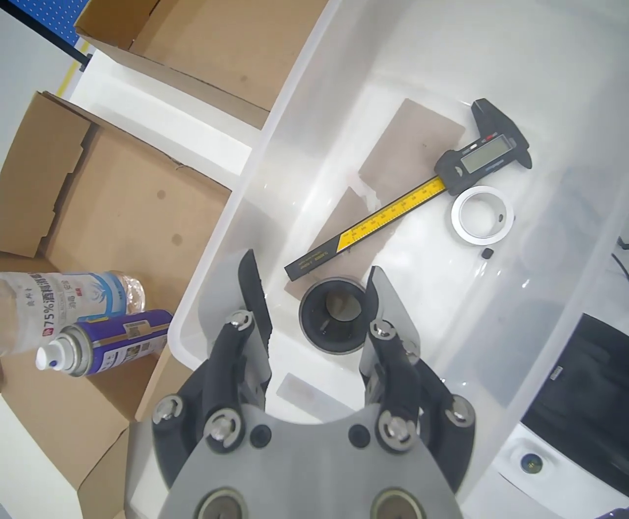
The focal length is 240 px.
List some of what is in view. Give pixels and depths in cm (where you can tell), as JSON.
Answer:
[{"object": "yellow-and-black digital caliper", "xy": [392, 208], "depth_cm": 20.6}, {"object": "white ring", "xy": [459, 222]}, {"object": "black round sleeve", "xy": [315, 336]}, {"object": "clear bottle", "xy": [59, 304]}, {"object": "clear plastic bin", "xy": [274, 123]}, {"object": "blue spray can", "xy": [108, 336], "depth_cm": 18.3}]

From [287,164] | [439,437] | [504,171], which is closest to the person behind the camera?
[439,437]

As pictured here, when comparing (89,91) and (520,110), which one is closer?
(520,110)

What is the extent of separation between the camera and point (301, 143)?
6.85 inches

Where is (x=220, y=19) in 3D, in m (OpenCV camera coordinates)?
(-0.105, -0.294, 0.255)

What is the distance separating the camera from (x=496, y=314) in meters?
0.19

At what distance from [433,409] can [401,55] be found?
292 mm

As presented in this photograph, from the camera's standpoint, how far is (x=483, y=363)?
0.20m

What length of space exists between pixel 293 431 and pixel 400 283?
0.577ft

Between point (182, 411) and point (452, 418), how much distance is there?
81mm

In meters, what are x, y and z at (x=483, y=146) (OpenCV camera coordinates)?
(0.143, -0.102, 0.185)

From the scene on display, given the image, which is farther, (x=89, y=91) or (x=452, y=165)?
(x=89, y=91)

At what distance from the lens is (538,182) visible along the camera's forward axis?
0.617 feet

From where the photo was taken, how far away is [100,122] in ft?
0.75

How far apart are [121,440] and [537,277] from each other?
38.4cm

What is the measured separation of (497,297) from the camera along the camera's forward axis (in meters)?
0.19

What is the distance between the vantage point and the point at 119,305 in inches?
8.98

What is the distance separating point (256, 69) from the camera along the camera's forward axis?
0.802 feet
